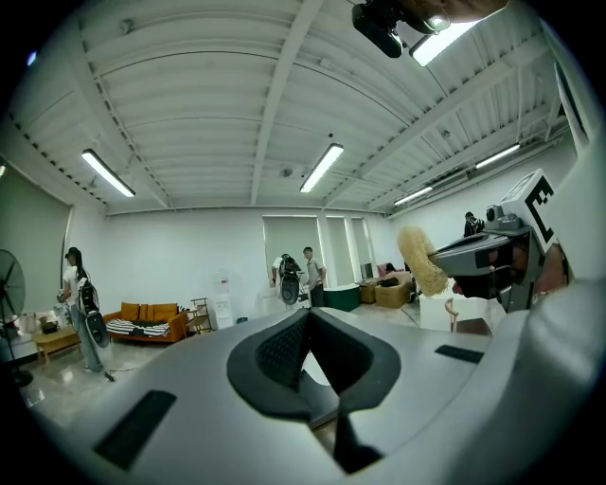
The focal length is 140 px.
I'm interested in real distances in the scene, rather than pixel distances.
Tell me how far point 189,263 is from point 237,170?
1926 mm

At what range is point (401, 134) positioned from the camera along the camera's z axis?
1544 mm

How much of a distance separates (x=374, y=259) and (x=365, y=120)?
12.718 feet

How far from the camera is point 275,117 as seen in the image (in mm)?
1266

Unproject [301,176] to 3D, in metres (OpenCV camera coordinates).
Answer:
(-0.061, -1.153, 2.475)

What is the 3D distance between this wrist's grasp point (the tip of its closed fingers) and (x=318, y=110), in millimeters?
1859

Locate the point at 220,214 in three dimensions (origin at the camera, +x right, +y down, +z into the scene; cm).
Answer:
(-178.0, -53.1, 271.8)

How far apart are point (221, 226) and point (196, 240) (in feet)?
1.836

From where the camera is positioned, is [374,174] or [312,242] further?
[312,242]

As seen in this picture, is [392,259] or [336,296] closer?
[336,296]

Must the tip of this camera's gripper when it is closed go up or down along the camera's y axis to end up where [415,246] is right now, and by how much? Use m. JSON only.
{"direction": "up", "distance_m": 0.045}

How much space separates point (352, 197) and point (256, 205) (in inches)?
99.54

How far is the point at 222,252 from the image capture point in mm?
2597

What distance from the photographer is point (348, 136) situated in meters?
1.659

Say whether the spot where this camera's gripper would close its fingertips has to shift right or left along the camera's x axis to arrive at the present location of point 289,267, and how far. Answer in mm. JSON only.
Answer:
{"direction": "left", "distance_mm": 261}

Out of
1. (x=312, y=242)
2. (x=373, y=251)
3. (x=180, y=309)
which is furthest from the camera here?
(x=373, y=251)

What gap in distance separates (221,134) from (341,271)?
378.7cm

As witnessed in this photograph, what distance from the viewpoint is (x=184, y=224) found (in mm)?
2349

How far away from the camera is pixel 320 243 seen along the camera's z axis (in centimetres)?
367.4

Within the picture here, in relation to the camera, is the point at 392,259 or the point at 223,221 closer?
the point at 223,221

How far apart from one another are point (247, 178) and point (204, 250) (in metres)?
1.609

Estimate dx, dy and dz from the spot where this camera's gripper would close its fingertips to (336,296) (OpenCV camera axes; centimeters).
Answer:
(64.3, 112.6, 267.1)

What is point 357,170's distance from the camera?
2457 millimetres

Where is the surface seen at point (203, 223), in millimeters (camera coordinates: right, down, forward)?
(-2066, -339, 2530)

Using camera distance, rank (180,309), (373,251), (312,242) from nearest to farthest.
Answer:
(180,309) → (312,242) → (373,251)

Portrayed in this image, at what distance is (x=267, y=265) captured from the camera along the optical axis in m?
2.945

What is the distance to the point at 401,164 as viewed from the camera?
2.296 m
